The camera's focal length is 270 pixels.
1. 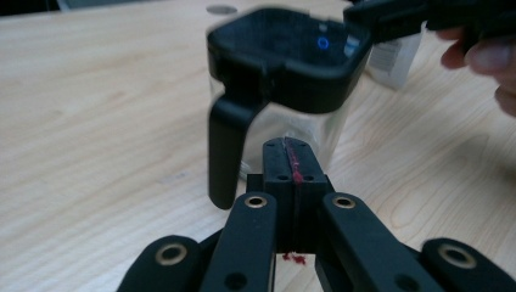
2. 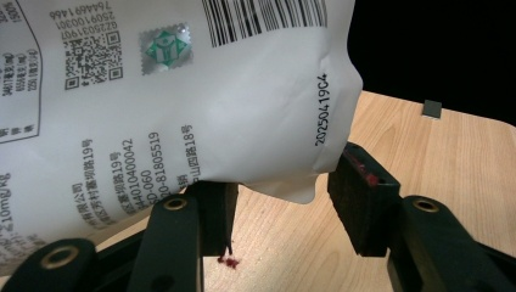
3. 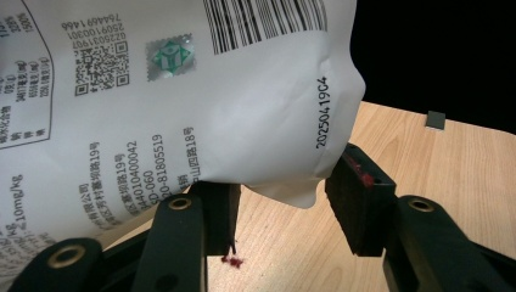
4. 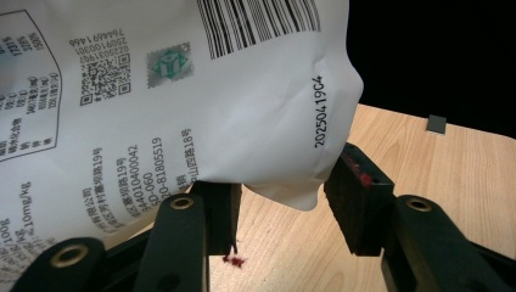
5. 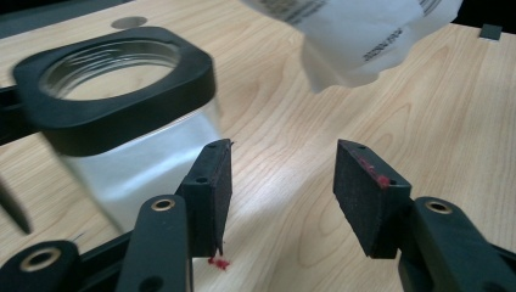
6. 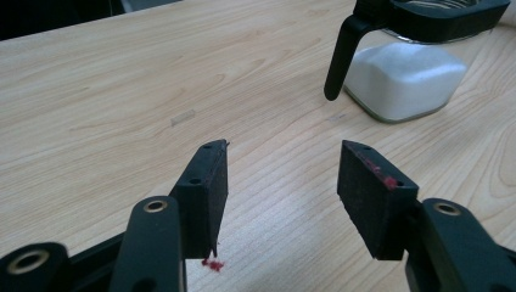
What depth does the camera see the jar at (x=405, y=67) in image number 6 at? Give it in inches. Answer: 7.1
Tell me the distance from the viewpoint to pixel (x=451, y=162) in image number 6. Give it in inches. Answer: 7.1
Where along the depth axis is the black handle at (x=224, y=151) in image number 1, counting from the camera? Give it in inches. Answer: 4.9
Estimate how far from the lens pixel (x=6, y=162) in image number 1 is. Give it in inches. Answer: 6.7
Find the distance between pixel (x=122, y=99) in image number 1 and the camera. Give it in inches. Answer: 9.0
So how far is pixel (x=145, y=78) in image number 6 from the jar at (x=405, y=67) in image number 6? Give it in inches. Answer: 9.0
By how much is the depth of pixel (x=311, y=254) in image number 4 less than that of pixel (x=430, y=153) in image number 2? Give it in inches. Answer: 2.9
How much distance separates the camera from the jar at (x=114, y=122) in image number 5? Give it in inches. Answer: 3.7
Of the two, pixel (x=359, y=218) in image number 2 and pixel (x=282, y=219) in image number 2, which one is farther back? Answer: pixel (x=282, y=219) in image number 2
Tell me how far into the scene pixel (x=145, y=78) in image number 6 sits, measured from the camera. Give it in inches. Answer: 10.3
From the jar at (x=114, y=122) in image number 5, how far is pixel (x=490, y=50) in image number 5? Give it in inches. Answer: 15.3
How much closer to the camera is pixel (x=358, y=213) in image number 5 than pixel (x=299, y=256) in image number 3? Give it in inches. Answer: 4.1
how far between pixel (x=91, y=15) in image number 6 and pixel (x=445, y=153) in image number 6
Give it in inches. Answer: 64.6
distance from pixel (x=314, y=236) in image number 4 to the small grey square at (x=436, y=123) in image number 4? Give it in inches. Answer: 9.9
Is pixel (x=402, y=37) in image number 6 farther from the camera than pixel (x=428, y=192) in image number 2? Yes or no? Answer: No.
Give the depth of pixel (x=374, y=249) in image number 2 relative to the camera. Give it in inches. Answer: 3.0
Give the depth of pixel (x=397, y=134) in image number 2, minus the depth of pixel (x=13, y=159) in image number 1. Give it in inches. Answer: 4.9
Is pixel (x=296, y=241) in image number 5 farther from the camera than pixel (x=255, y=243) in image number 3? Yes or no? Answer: No.
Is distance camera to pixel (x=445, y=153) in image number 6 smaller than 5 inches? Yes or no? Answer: No.
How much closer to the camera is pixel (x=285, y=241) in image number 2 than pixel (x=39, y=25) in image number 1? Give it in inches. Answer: 5.1
